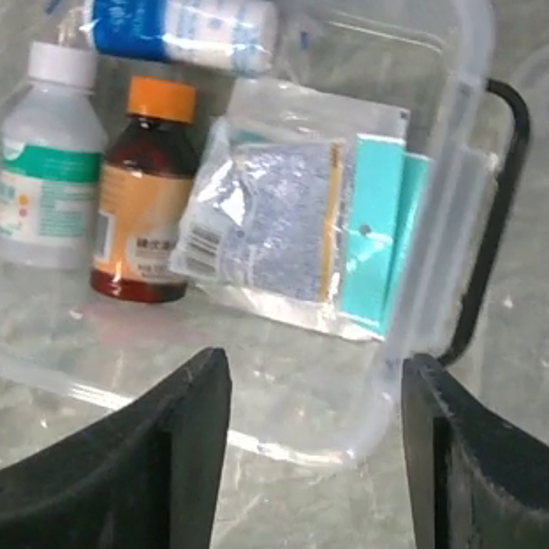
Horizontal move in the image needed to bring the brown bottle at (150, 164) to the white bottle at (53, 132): left.
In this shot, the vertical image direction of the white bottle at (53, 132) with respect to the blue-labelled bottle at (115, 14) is down.
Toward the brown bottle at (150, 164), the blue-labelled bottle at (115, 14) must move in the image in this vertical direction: down.
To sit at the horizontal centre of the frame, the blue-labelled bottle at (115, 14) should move right.
